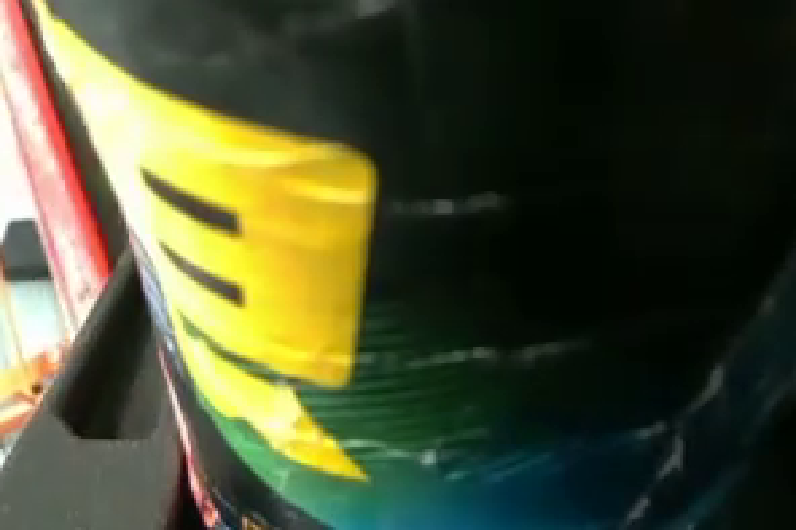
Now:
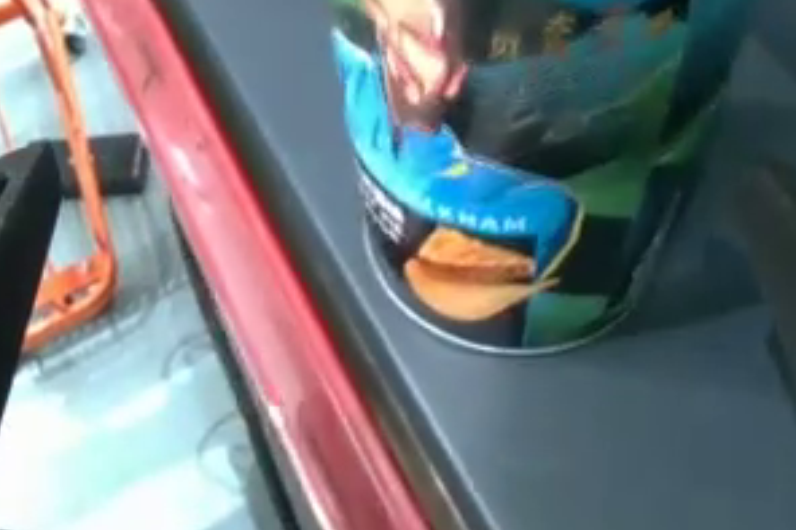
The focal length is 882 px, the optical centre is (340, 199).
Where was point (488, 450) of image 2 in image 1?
out of view
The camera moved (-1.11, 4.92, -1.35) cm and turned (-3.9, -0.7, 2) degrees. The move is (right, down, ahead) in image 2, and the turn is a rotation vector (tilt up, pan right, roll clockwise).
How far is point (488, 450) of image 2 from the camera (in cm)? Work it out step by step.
Match in image 1: out of view, so can't triangulate
Depth by eye ≈ 18.5 cm
